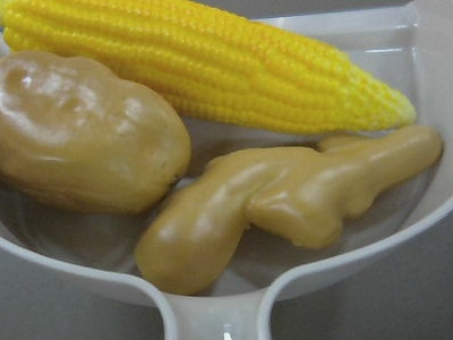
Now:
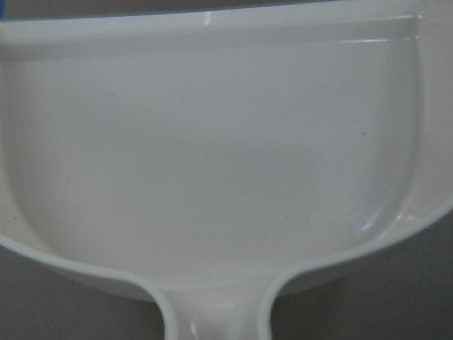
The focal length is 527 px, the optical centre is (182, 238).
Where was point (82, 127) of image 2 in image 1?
hidden
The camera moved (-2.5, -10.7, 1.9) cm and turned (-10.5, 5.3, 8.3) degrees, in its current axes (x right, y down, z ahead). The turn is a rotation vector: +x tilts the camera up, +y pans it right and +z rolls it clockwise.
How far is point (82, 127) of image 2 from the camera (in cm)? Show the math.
Same point in image 1: hidden, so can't triangulate
Estimated depth: about 25.4 cm
